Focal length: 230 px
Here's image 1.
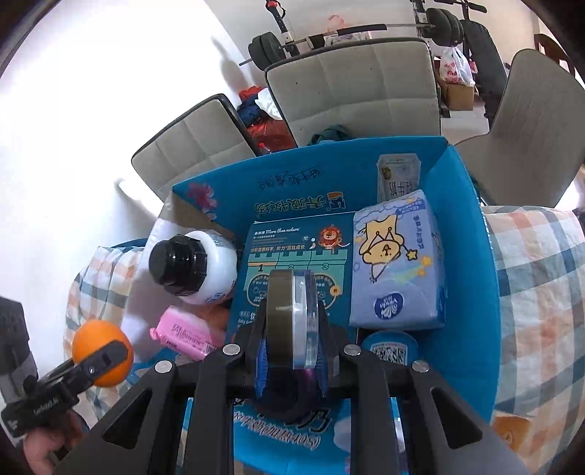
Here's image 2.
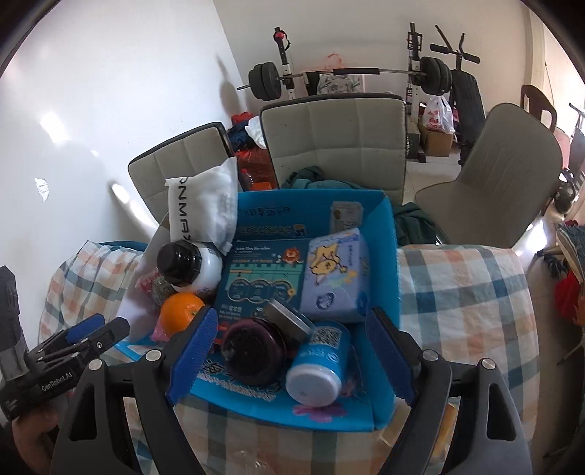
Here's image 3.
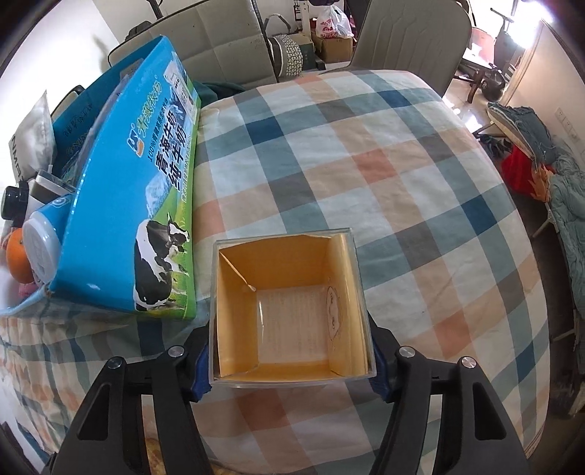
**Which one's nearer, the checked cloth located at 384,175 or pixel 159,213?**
pixel 159,213

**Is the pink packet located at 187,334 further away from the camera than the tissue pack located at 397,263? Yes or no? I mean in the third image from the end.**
Yes

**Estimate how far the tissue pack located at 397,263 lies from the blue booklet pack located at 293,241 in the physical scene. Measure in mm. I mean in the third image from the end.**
106

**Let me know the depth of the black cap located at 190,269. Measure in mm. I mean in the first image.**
188

